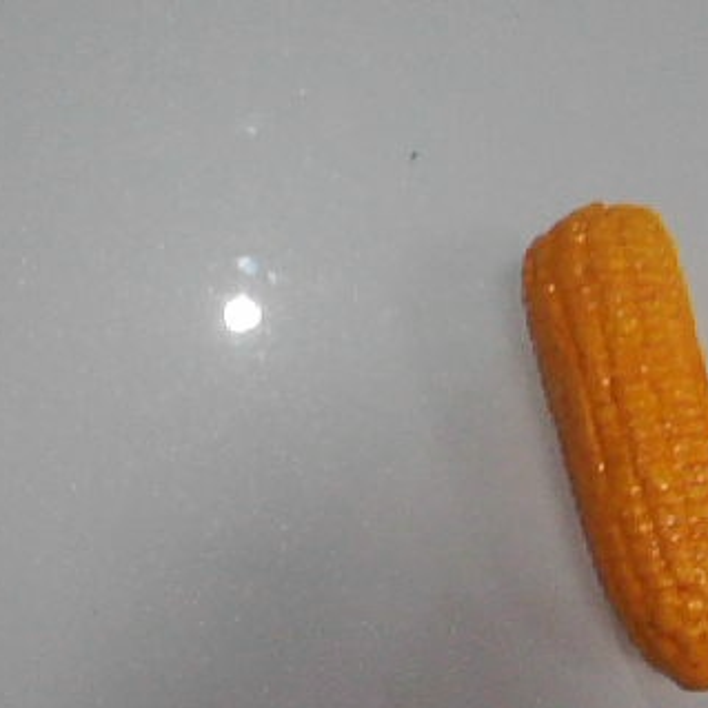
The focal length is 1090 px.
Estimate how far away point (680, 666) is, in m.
0.276
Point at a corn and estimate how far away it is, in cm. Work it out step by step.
Position in the image: (602, 282)
Opposite edges: (583, 208), (703, 689)
Apparent span = √((703 − 583)² + (689 − 208)²) = 496 px
Physical span ≈ 13.4 cm
Distance = focal length × physical span / apparent span = 1090 × 13.4 / 496 = 29.4 cm
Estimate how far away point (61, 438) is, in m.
0.334
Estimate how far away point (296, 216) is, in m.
0.357
